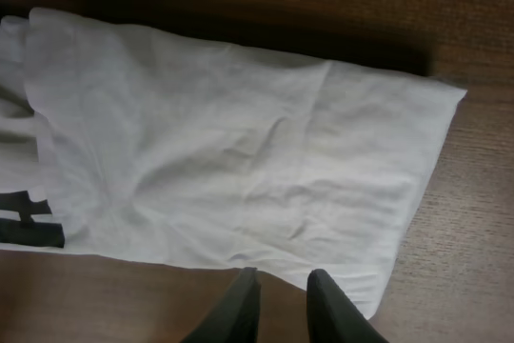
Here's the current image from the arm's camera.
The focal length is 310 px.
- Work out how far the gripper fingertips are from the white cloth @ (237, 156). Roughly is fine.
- I'd put it at 0.10 metres.
